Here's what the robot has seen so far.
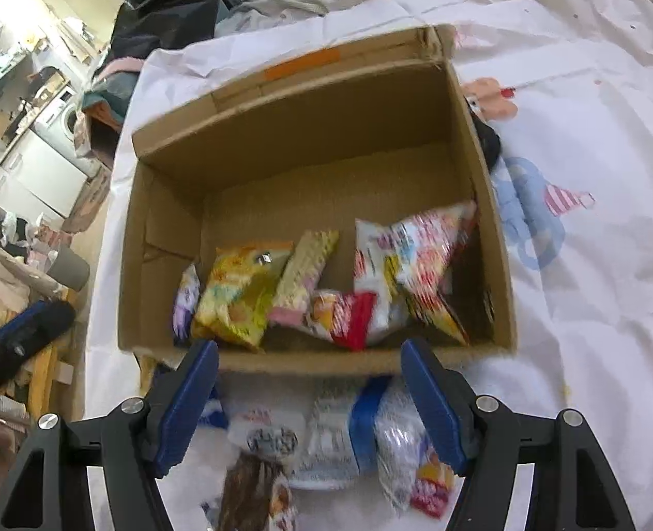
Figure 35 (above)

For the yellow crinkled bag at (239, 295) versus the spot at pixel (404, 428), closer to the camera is the spot at pixel (404, 428).
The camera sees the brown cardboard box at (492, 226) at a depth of six inches.
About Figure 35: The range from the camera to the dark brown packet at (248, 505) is seven inches.
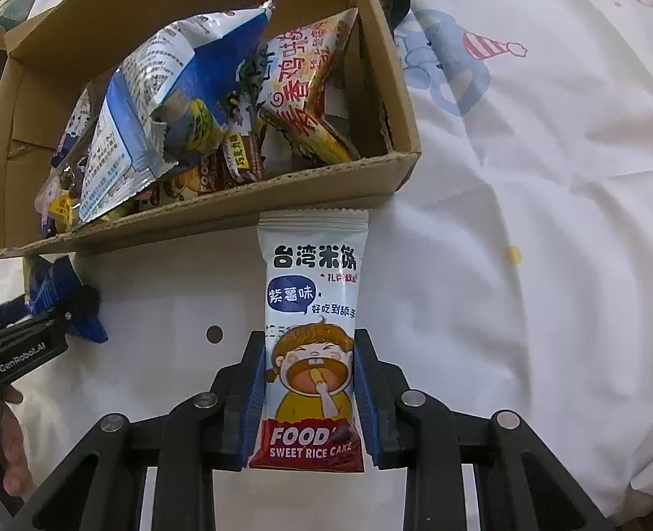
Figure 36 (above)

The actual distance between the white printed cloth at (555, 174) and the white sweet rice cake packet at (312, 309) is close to six inches.
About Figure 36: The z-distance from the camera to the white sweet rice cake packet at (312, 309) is four inches.
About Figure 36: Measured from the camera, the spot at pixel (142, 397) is seven inches away.
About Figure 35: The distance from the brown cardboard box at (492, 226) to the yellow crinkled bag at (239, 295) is seven inches.
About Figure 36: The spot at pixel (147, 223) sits five inches from the camera.
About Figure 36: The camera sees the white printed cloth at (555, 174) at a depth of six inches.
